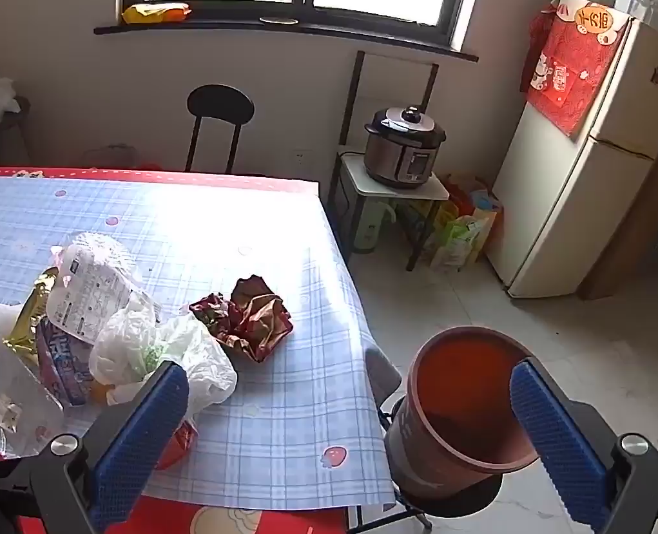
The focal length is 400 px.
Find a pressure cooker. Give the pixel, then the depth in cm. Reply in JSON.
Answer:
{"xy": [405, 145], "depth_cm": 134.9}

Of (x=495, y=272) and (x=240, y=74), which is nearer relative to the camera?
(x=240, y=74)

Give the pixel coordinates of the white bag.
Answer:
[167,353]

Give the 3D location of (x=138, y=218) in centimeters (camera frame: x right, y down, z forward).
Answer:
(-36.1, -8.9, 68.8)

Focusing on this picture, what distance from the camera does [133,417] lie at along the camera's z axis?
0.09 metres

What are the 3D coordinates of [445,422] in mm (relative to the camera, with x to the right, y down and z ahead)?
(235, 322, 744)

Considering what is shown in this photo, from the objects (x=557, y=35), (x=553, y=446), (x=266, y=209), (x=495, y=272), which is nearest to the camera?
(x=553, y=446)

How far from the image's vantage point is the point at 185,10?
3.912 feet

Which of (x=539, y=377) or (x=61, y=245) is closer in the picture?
(x=539, y=377)

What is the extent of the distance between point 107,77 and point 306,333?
4.558 ft

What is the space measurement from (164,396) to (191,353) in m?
0.30

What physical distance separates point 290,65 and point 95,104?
0.83 metres

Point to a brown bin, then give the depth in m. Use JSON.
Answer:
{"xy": [466, 400], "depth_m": 0.711}

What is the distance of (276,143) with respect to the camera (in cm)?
166.7

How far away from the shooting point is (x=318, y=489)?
15.12 inches

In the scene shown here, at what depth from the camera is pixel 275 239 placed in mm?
702

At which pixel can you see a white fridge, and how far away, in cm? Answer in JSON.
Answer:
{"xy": [585, 168], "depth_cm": 126.5}

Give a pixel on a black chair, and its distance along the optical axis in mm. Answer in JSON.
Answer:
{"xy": [221, 103], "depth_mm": 1167}

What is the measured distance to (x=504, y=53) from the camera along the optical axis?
59.30 inches

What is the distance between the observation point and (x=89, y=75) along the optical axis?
1.23 metres

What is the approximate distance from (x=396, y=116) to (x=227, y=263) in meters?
1.02

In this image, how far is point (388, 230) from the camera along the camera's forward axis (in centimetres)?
198.1
